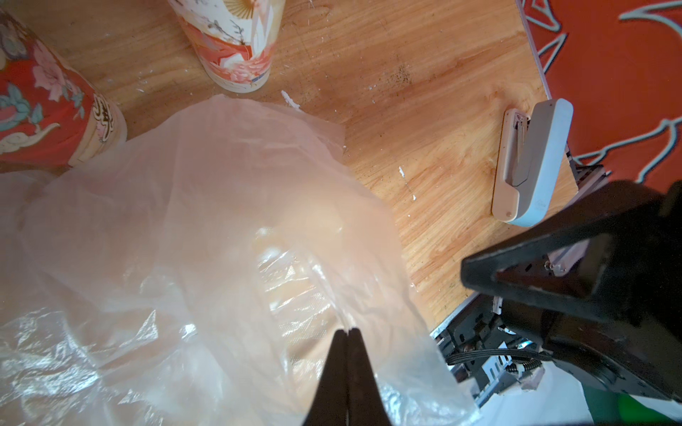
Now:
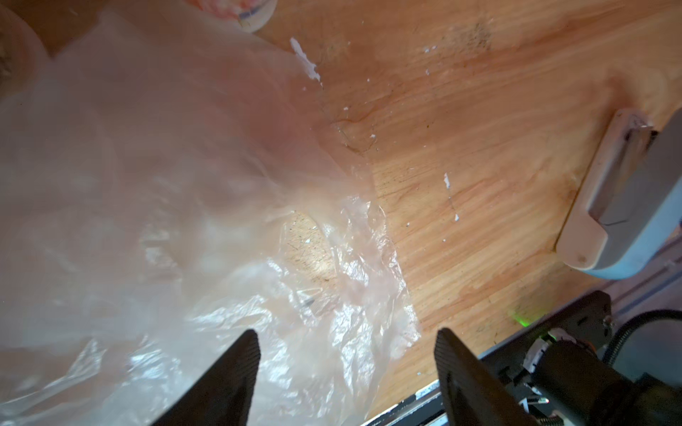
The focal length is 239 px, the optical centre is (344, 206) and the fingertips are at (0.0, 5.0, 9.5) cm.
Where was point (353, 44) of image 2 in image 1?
[322, 90]
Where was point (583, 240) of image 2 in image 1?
[506, 200]
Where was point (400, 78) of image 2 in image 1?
[356, 107]
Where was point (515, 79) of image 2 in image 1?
[432, 99]
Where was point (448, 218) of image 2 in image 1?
[408, 198]
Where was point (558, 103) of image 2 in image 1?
[465, 111]
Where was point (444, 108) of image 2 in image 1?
[389, 123]
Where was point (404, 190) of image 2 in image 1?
[372, 182]
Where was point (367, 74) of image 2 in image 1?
[334, 107]
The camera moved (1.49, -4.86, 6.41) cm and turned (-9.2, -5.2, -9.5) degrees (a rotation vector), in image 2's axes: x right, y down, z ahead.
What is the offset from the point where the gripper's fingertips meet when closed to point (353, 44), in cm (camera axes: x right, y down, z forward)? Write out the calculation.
Match in image 1: (322, 90)
Lens distortion: small, but non-square pixels can throw off triangulation
Depth ≈ 16.5 cm
Right of the camera ≈ 0.6 cm
Down from the camera ≈ -10.5 cm
From the fingertips = (right, down, depth) - fingertips = (0.6, -10.5, 16.5) - (0.0, 5.0, 9.5) = (0.6, -15.5, 7.0) cm
Between the fingers? no
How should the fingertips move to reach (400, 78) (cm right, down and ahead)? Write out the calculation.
Match in image 1: (356, 107)
Lens distortion: small, but non-square pixels can throw off triangulation
Depth ≈ 17.7 cm
Right of the camera ≈ 4.1 cm
Down from the camera ≈ -8.9 cm
From the fingertips = (right, down, depth) - fingertips = (4.1, -8.9, 17.7) - (0.0, 5.0, 9.5) = (4.1, -13.9, 8.2) cm
Between the fingers? no
